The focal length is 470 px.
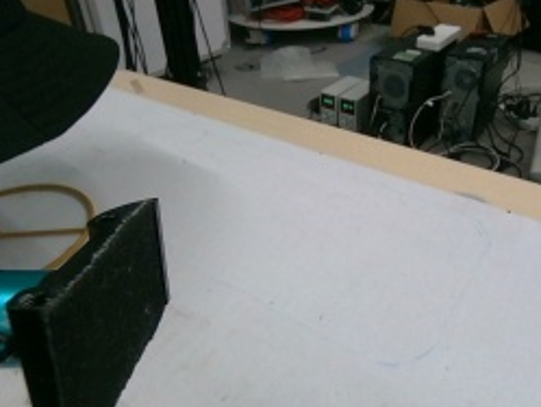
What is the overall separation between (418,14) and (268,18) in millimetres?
951

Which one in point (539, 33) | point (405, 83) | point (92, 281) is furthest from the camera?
point (539, 33)

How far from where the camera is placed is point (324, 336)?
305 mm

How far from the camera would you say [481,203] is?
40.7cm

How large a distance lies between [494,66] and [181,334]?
5.608 ft

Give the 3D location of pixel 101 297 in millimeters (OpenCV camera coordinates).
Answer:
(-26, 15, 75)

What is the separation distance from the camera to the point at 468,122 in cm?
169.9

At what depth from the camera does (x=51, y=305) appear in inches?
2.51

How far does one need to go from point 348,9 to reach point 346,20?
168mm

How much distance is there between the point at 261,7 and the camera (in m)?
2.996

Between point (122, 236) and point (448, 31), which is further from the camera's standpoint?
point (448, 31)

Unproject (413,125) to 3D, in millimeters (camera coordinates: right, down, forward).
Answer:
(525, -286, 1687)

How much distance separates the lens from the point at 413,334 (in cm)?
30.0

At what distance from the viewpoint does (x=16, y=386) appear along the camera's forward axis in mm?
298

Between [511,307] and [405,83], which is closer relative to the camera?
[511,307]

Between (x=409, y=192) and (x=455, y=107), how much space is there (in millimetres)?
1429

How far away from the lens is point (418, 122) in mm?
1700

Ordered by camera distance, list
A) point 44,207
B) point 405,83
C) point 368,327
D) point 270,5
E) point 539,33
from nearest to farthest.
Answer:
point 368,327 → point 44,207 → point 405,83 → point 539,33 → point 270,5

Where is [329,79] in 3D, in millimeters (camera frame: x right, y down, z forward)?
(314, -654, 2476)

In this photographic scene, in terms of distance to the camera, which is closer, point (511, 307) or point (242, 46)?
point (511, 307)

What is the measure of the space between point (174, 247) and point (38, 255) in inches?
4.49

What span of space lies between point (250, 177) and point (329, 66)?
7.563ft

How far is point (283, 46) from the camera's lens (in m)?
2.976
